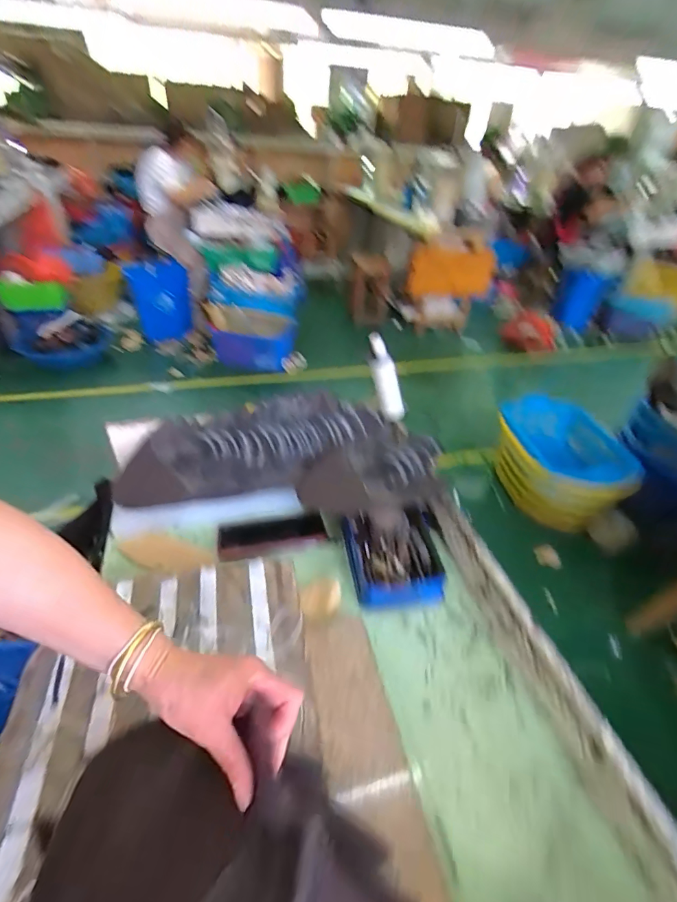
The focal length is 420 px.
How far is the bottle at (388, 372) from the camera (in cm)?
79.1
